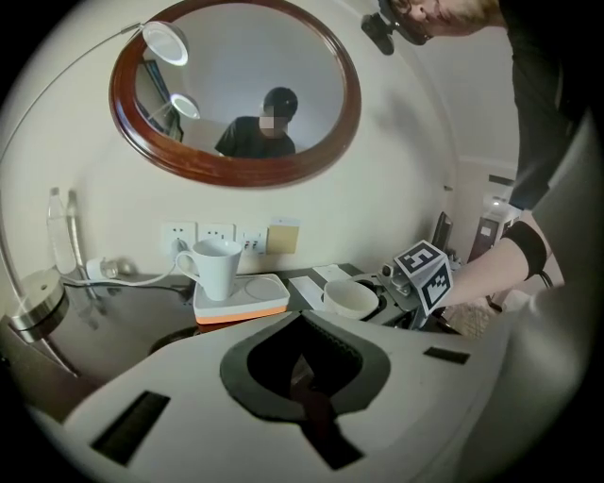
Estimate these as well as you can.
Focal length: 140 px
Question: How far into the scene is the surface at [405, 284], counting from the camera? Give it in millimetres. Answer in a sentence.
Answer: By my estimate, the surface at [405, 284] is 169 mm from the camera.

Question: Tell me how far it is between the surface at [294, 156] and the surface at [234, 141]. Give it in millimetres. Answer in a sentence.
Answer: A straight line from the surface at [294, 156] to the surface at [234, 141] would be 160 mm long.

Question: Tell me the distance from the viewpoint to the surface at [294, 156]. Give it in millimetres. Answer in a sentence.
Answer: The surface at [294, 156] appears at a camera distance of 357 mm.

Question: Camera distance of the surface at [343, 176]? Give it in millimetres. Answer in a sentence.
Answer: The scene depth at the surface at [343, 176] is 481 mm.

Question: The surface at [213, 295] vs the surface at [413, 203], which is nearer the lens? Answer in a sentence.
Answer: Of the surface at [213, 295] and the surface at [413, 203], the camera is closer to the surface at [213, 295].

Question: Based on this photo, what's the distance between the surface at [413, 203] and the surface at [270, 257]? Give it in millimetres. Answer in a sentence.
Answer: From the surface at [413, 203] to the surface at [270, 257] it is 1031 mm.

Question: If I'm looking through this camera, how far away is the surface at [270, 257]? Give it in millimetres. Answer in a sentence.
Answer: In this image, the depth of the surface at [270, 257] is roughly 440 mm.

